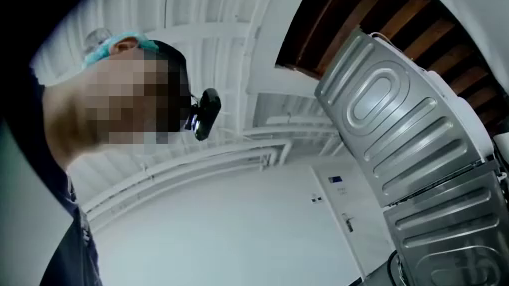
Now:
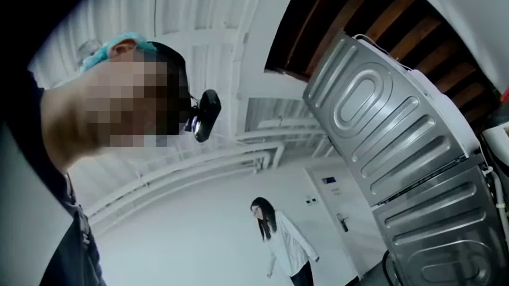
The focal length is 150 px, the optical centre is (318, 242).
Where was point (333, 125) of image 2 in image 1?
[346, 123]
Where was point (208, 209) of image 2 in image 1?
[212, 204]
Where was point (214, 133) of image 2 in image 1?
[220, 128]
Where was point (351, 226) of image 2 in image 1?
[356, 226]
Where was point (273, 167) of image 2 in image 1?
[279, 164]
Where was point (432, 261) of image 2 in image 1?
[441, 266]
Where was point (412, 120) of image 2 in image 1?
[429, 121]
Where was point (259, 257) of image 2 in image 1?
[262, 254]
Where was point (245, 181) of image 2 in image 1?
[250, 177]
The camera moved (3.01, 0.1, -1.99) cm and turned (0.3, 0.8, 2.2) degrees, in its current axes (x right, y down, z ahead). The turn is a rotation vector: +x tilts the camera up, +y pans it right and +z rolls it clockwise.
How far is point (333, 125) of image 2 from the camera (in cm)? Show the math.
Same point in image 1: (346, 123)
Lens distortion: too large to triangulate
Estimated depth ~ 67.5 cm
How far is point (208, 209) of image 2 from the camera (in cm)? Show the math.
Same point in image 1: (212, 204)
Lens distortion: too large to triangulate
Estimated depth ~ 164.6 cm
